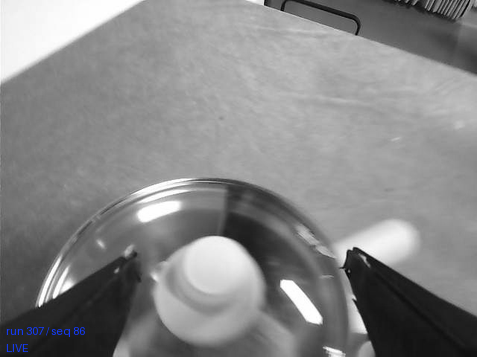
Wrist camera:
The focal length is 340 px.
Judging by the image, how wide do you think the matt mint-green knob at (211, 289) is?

4.7cm

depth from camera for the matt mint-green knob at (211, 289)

13.6cm

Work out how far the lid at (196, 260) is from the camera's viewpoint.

13.9cm

